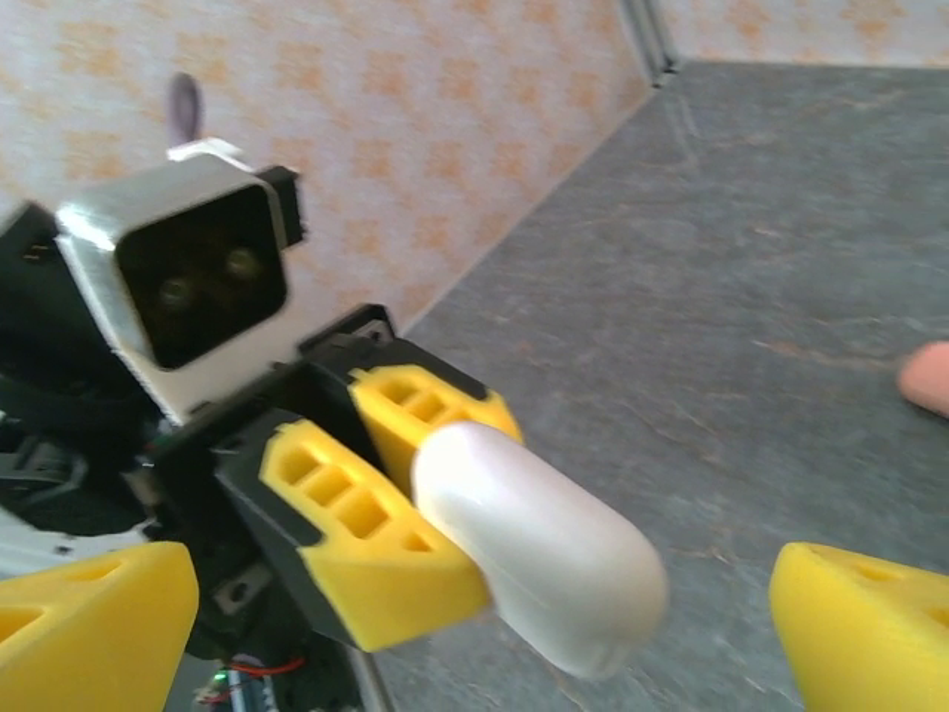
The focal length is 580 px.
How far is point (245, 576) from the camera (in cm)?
17.9
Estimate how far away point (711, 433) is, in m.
0.422
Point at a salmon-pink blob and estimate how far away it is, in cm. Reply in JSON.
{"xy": [927, 378], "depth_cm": 34.7}
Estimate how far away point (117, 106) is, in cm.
55.5
